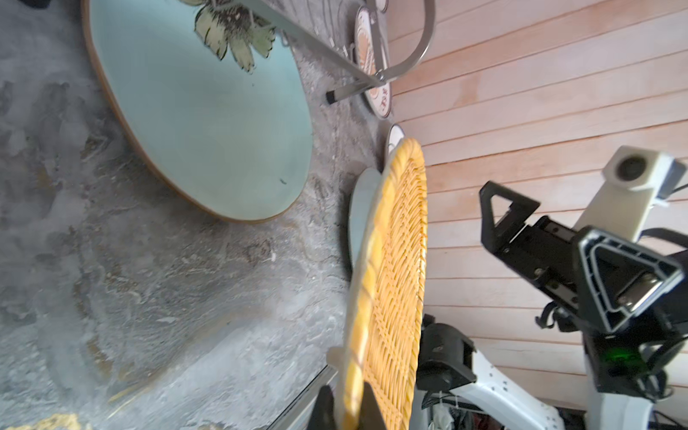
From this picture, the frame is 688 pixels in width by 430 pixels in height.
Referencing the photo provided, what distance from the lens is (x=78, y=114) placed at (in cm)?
16.0

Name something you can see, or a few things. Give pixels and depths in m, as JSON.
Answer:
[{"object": "mint flowered plate", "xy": [200, 117], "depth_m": 0.219}]

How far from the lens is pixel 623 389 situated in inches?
11.57

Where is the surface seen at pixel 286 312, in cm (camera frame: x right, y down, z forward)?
(-6.0, 9.5, 29.1)

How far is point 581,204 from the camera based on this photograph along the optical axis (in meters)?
0.631

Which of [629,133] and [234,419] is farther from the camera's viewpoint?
[629,133]

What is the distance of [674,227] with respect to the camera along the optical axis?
0.568 meters

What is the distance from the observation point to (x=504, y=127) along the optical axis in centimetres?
68.7

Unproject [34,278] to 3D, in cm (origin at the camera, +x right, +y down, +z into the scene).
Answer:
(-14.8, 2.9, 13.6)

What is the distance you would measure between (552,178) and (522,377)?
460mm

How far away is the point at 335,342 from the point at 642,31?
793mm

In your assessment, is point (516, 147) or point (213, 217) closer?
point (213, 217)

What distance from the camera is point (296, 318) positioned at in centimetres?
30.6

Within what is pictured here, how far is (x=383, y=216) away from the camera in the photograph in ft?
0.323

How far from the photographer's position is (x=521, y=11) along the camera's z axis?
0.660 metres

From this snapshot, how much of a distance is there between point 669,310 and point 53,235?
462 mm

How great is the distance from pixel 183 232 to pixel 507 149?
0.710 meters

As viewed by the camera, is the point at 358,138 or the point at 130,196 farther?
the point at 358,138
